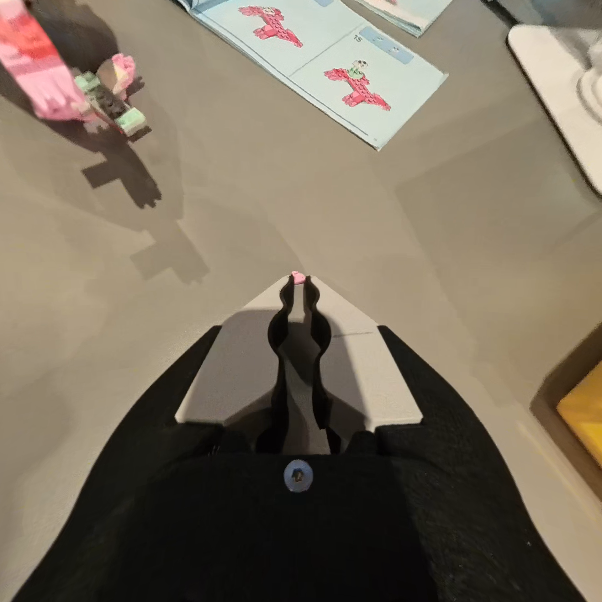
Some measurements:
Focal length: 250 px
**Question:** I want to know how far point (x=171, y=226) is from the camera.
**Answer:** 15.6 cm

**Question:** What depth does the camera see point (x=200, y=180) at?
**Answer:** 16.8 cm

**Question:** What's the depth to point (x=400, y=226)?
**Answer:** 18.0 cm

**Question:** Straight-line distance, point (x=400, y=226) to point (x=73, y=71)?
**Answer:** 25.7 cm

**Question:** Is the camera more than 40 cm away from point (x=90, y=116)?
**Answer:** no

